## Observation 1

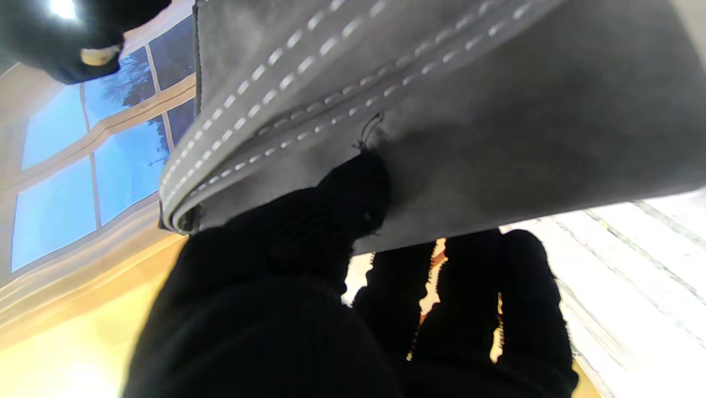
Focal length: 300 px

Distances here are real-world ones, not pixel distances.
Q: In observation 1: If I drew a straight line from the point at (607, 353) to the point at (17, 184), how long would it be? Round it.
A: roughly 1.21 m
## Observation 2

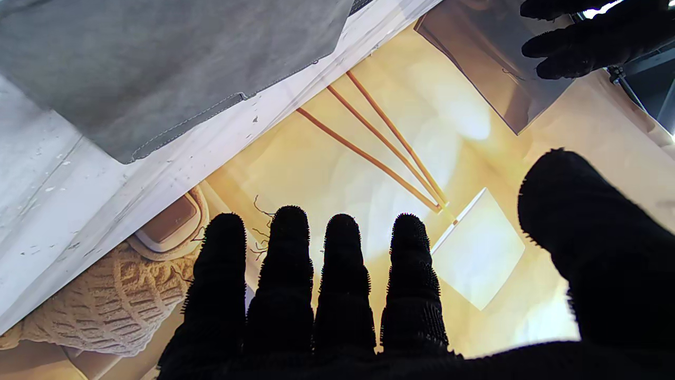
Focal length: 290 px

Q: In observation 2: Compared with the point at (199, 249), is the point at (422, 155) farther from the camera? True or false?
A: true
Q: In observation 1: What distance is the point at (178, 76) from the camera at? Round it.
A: roughly 0.76 m
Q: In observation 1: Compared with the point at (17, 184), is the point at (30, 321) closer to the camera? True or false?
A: true
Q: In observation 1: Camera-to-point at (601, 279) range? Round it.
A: roughly 0.28 m
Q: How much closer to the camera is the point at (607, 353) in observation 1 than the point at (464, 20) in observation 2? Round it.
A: 0.44 m
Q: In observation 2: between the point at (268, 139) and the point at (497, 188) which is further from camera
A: the point at (497, 188)
